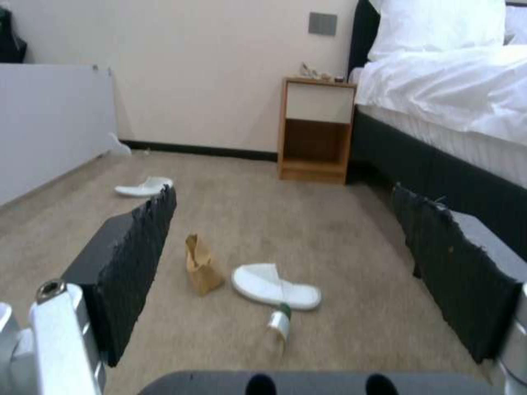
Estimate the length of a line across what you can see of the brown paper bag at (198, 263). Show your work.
Physical size: about 16.1 cm
Edge pixels: (186, 240), (212, 289)
Size in pixels = sqrt((212 - 186)^2 + (289 - 240)^2) = 55 px
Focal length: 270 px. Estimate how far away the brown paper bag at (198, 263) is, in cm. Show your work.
Distance from the camera = focal length * physical size / size in pixels = 270 * 16.1 / 55 = 79.0 cm
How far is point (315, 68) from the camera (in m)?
1.74
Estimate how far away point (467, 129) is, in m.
0.66
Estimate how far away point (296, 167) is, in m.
1.59
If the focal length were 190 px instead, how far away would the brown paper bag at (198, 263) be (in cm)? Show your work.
Distance from the camera = focal length * physical size / size in pixels = 190 * 16.1 / 55 = 55.6 cm
